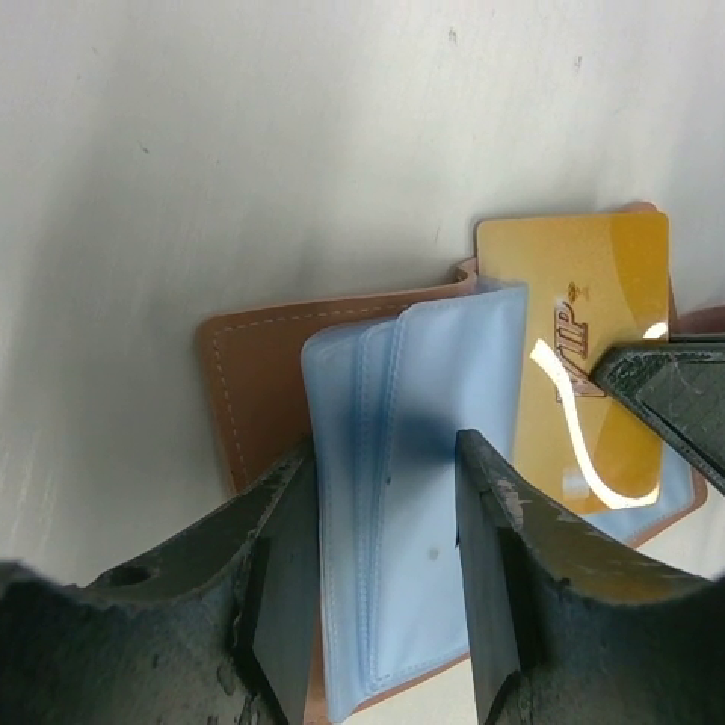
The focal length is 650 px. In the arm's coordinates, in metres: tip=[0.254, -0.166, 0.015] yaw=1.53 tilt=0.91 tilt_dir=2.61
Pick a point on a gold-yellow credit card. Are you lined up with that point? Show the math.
Gold-yellow credit card: pixel (589, 260)
Going straight down, the gripper lands at: (390, 445)
Gap right in the image ~ 0.066 m
Gap up in the image ~ 0.043 m
Image right, in the arm's axes = (cos(yaw), sin(yaw)) = (cos(1.53), sin(1.53)) = (0.041, 0.999)
Image up, in the arm's axes = (-sin(yaw), cos(yaw)) = (-0.999, 0.041)
Move = gap right * image right + gap up * image up = 0.066 * (0.041, 0.999) + 0.043 * (-0.999, 0.041) = (-0.040, 0.068) m
Goal = tip + move = (0.254, -0.166) + (-0.040, 0.068) = (0.214, -0.098) m
Distance to move = sqrt((-0.040)**2 + 0.068**2) = 0.079 m
Lined up (within 0.02 m)? 0.079 >= 0.02, so no
